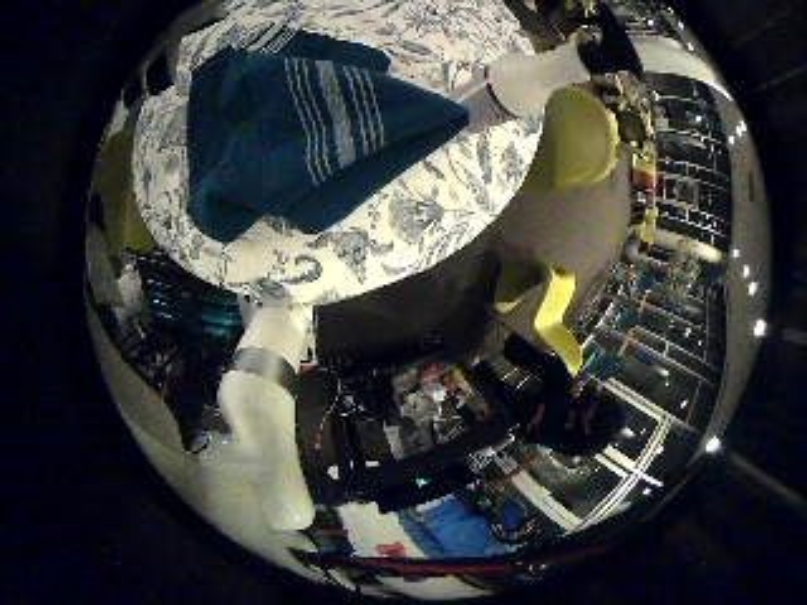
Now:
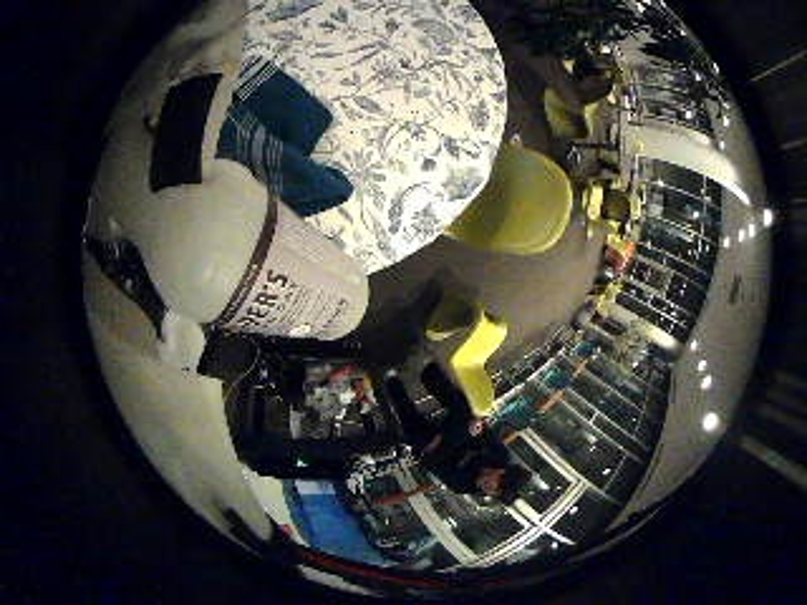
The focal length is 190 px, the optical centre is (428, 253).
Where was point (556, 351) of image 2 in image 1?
[615, 292]
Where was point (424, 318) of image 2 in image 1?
[490, 293]
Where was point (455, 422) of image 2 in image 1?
[554, 386]
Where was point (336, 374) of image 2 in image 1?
[424, 375]
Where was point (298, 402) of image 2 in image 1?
[392, 416]
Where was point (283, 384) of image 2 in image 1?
[372, 403]
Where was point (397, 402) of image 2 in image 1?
[492, 384]
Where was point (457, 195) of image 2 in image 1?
[530, 129]
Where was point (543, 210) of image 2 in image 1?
[592, 136]
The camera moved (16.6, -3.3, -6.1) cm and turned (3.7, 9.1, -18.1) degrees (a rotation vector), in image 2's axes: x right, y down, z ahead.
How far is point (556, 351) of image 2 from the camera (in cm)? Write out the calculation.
Match in image 1: (615, 292)
Lens distortion: too large to triangulate
Depth: about 330.4 cm
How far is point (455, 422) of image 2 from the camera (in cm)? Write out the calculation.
Match in image 1: (554, 386)
Lens distortion: too large to triangulate
Depth: about 99.7 cm
